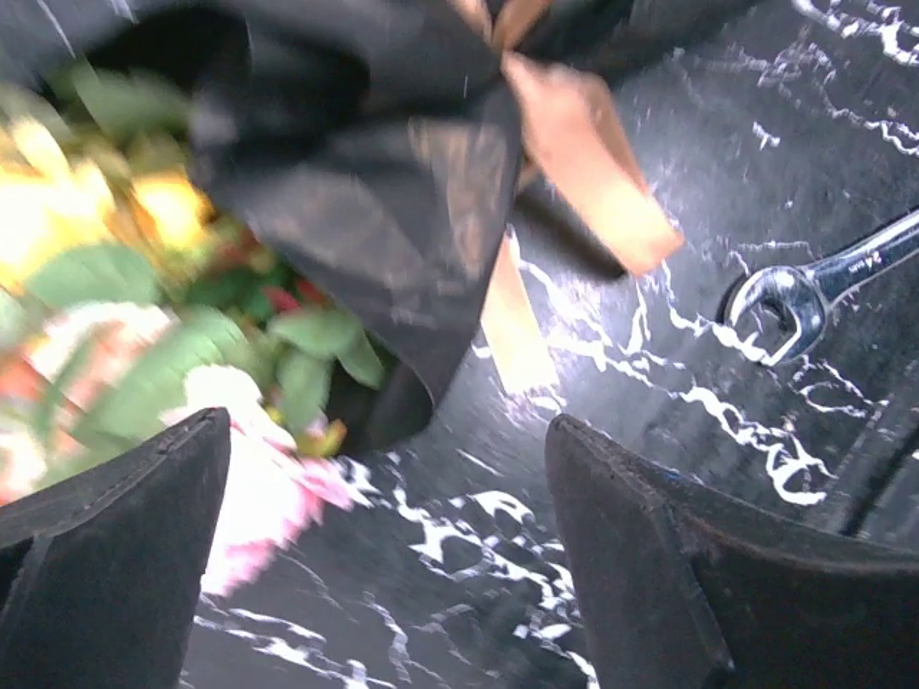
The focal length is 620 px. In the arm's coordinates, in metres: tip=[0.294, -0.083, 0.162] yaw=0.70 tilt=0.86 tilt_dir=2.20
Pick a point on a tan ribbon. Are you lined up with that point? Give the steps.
Tan ribbon: at (577, 147)
Where the gripper would land if lowered vertically: (365, 379)
Error right in the picture ≈ 0.081 m
Error up in the picture ≈ 0.096 m
Picture right, in the arm's axes = (cos(yaw), sin(yaw)) = (cos(0.70), sin(0.70)) = (0.765, 0.644)
Picture up, in the arm's axes = (-sin(yaw), cos(yaw)) = (-0.644, 0.765)
Move = error right * picture right + error up * picture up = 0.081 * (0.765, 0.644) + 0.096 * (-0.644, 0.765) = (0.000, 0.126) m
Target = tip + move = (0.294, -0.083) + (0.000, 0.126) = (0.294, 0.043) m
Distance to move = sqrt(0.000^2 + 0.126^2) = 0.126 m
Lined up (within 0.02 m)? 0.126 >= 0.02, so no
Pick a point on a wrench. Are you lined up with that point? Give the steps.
Wrench: at (797, 290)
Where the gripper would land if lowered vertically: (365, 379)
Error right in the picture ≈ 0.211 m
Error up in the picture ≈ 0.044 m
Picture right, in the arm's axes = (cos(yaw), sin(yaw)) = (cos(0.70), sin(0.70)) = (0.765, 0.644)
Picture up, in the arm's axes = (-sin(yaw), cos(yaw)) = (-0.644, 0.765)
Move = error right * picture right + error up * picture up = 0.211 * (0.765, 0.644) + 0.044 * (-0.644, 0.765) = (0.133, 0.170) m
Target = tip + move = (0.294, -0.083) + (0.133, 0.170) = (0.427, 0.087) m
Distance to move = sqrt(0.133^2 + 0.170^2) = 0.216 m
Lined up (within 0.02 m)? 0.216 >= 0.02, so no
